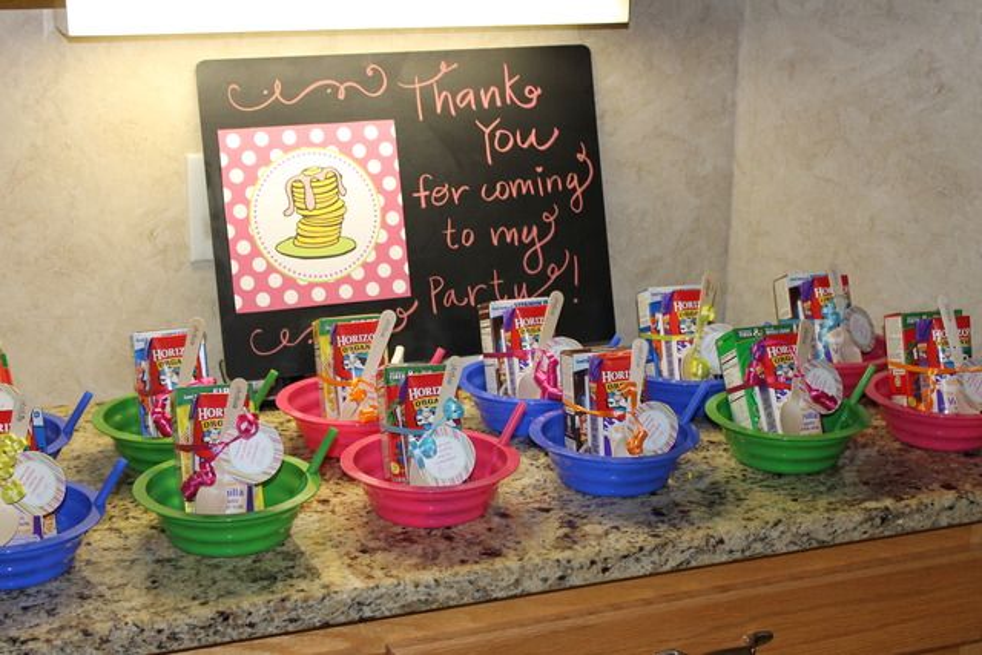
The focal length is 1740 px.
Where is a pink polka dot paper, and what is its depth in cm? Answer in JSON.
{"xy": [276, 226], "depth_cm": 182.2}
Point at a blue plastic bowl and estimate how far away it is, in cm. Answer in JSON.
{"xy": [608, 467], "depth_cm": 154.3}
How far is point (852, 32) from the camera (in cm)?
186.9
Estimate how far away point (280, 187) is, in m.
1.821
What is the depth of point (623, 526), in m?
1.504
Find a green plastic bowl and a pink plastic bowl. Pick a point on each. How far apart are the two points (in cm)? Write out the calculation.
Green plastic bowl: pixel (229, 525), depth ~ 142.0 cm
Pink plastic bowl: pixel (430, 496), depth ~ 147.6 cm
Gap across the image ~ 16.3 cm
Depth gap = 147.6 - 142.0 = 5.6 cm
Total distance = sqrt(gap across the image**2 + depth gap**2) = sqrt(16.3**2 + 5.6**2) = 17.2 cm
